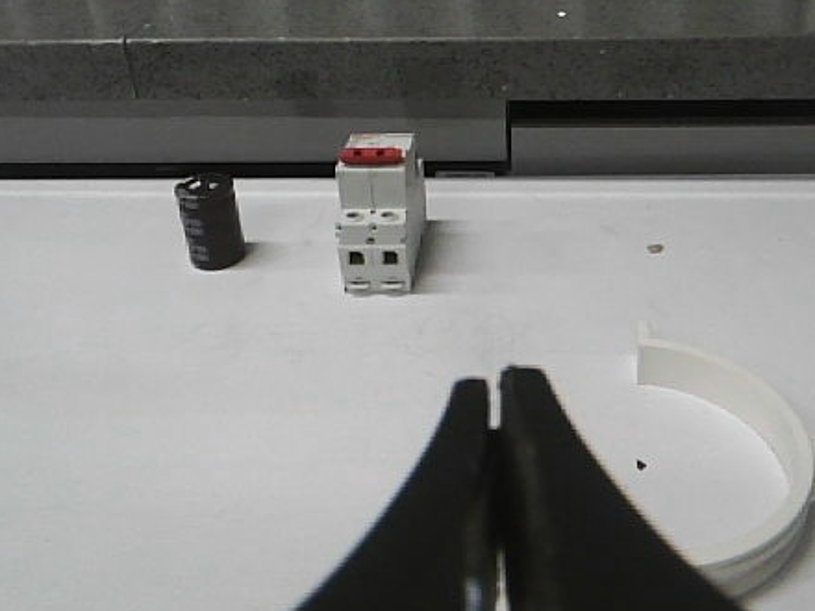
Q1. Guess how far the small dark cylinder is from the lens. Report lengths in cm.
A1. ~48.3 cm

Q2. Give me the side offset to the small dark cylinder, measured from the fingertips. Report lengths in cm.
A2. left 15.5 cm

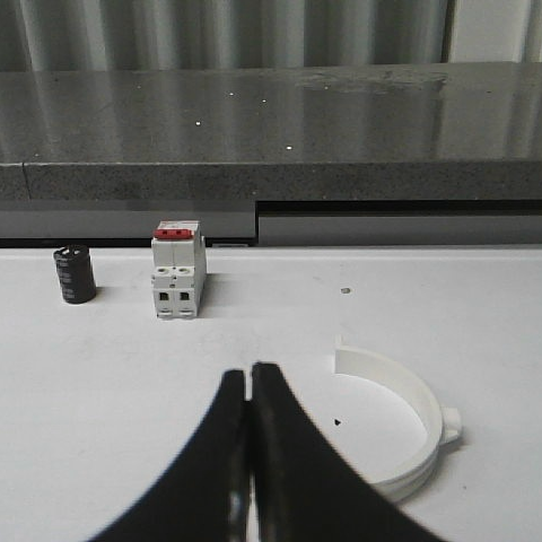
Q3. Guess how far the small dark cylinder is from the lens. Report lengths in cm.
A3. ~48.3 cm

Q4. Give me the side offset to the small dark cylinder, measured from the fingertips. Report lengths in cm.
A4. left 15.6 cm

